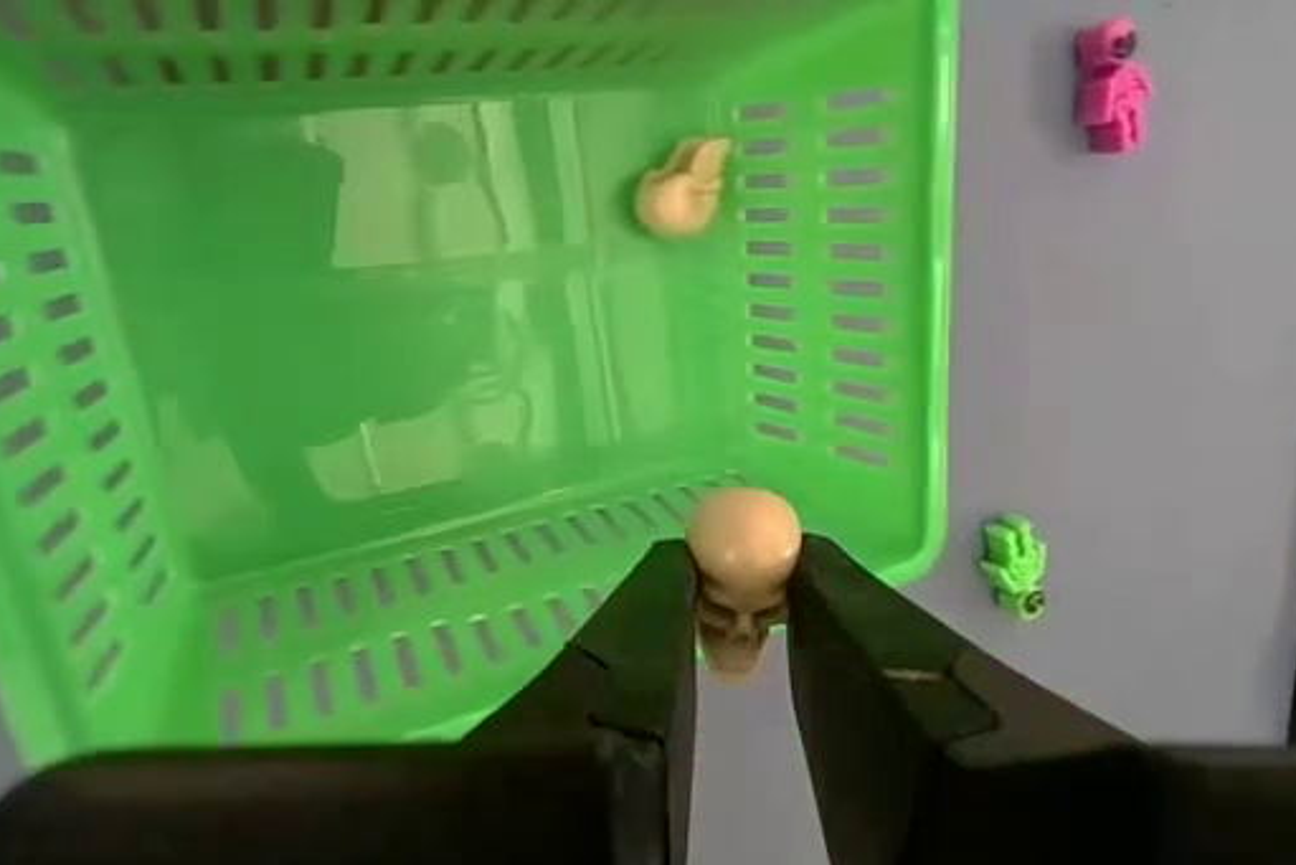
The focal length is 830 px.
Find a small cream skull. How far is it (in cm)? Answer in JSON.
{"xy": [741, 564], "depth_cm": 9.7}
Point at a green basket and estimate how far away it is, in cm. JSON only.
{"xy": [161, 637], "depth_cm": 13.7}
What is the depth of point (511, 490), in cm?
18.1
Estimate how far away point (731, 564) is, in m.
0.097
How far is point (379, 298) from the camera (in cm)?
16.0
